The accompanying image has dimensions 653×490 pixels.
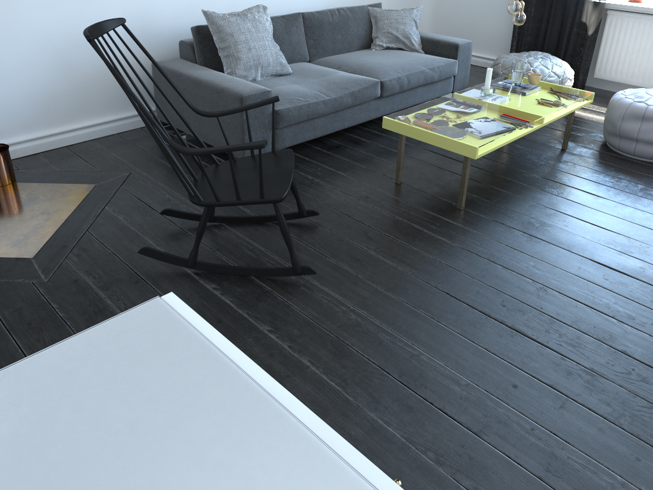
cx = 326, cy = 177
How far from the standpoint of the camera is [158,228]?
2750 mm

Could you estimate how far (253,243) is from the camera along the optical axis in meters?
2.65

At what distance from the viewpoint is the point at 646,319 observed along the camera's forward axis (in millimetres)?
2199

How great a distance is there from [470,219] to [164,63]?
2225 mm

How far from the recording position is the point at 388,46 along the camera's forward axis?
4.74 m

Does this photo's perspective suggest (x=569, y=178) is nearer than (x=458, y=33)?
Yes

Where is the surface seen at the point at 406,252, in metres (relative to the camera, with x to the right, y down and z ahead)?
(0.37, 0.35, 2.60)

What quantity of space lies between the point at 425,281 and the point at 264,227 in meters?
0.84

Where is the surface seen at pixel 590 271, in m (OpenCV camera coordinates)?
(1.17, 0.41, 2.49)

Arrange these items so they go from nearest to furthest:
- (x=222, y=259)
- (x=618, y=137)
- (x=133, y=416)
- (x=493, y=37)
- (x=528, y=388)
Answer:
(x=528, y=388) < (x=222, y=259) < (x=618, y=137) < (x=493, y=37) < (x=133, y=416)

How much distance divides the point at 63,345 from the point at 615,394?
31.8 feet

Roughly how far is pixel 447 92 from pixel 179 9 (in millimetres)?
2184

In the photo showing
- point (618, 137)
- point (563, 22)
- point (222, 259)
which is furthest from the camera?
point (563, 22)

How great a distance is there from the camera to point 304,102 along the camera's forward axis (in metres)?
3.48

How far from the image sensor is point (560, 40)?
198 inches

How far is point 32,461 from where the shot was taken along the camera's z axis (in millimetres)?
8633

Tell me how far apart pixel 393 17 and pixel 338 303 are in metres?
3.09

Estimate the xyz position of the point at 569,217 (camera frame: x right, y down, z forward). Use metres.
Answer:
(1.27, 0.21, 2.93)

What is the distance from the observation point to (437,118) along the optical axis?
11.3 meters

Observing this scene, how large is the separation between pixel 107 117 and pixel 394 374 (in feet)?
9.18

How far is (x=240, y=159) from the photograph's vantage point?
104 inches

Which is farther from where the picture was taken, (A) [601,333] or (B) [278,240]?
(B) [278,240]

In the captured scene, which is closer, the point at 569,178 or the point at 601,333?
the point at 601,333
